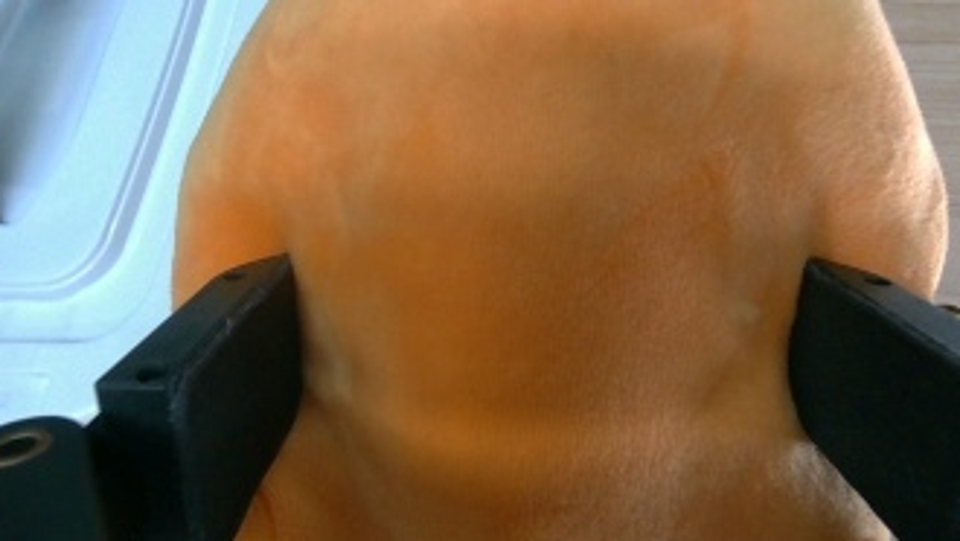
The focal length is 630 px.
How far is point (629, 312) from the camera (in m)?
0.094
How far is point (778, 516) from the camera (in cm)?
9.1
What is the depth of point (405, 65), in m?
0.099
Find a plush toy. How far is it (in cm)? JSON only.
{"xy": [562, 239], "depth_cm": 9.5}
